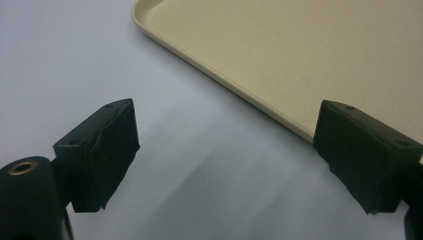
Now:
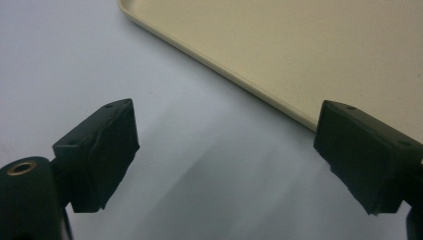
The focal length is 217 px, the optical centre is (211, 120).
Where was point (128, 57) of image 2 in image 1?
[139, 70]
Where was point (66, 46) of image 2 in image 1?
[75, 56]
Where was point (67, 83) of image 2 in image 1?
[76, 95]
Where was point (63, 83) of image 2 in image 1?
[72, 94]
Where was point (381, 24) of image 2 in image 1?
[395, 50]
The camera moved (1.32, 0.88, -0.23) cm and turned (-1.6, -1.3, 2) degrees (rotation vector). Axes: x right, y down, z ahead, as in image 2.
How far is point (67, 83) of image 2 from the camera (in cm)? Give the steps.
Same point in image 1: (76, 95)
Lens distortion: small
Corrected for the turn = (76, 95) rotated by (1.6, 1.3, -2) degrees = (81, 94)
Disparity in x = 81 − 67 = 14 px
Pixels from centre = 81 − 211 = -130 px
Depth = (focal length × move right − pixels from centre × move ahead) ÷ disparity = (217 × 1.32 − (-130) × (-0.23)) ÷ 14 = (286.44 − 29.9) ÷ 14 = 256.54 ÷ 14 = 18.3 cm
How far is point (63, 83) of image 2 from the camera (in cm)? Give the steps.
Same point in image 1: (72, 94)
Lens distortion: small
Corrected for the turn = (72, 94) rotated by (1.6, 1.3, -2) degrees = (77, 93)
Disparity in x = 77 − 63 = 14 px
Pixels from centre = 77 − 211 = -134 px
Depth = (focal length × move right − pixels from centre × move ahead) ÷ disparity = (217 × 1.32 − (-134) × (-0.23)) ÷ 14 = (286.44 − 30.82) ÷ 14 = 255.62 ÷ 14 = 18.3 cm
